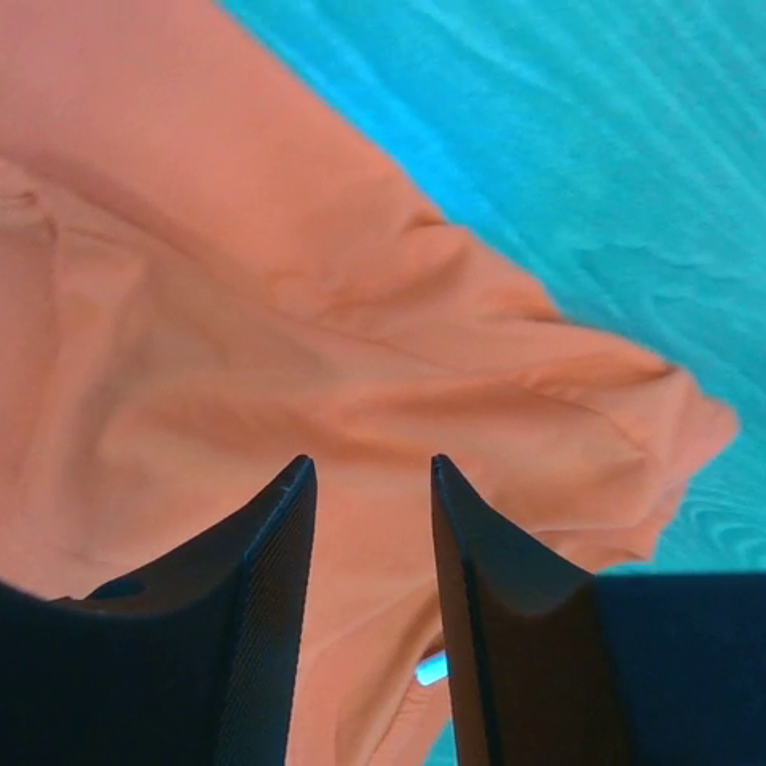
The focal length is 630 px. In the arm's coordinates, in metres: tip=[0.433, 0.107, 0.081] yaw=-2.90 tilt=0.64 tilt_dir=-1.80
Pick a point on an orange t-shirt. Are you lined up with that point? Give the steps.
Orange t-shirt: pixel (161, 283)
Going straight down, the gripper lands at: (315, 390)
Gap right in the picture ≈ -0.043 m
Gap up in the picture ≈ 0.038 m
Picture right, in the arm's axes = (cos(yaw), sin(yaw)) = (cos(-2.90), sin(-2.90)) = (-0.971, -0.239)
Picture up, in the arm's axes = (-sin(yaw), cos(yaw)) = (0.239, -0.971)
Move = gap right * picture right + gap up * picture up = -0.043 * (-0.971, -0.239) + 0.038 * (0.239, -0.971) = (0.051, -0.027) m
Goal = tip + move = (0.433, 0.107) + (0.051, -0.027) = (0.484, 0.080) m
Distance to move = sqrt(0.051^2 + (-0.027)^2) = 0.058 m
Lined up (within 0.02 m)? 0.058 >= 0.02, so no
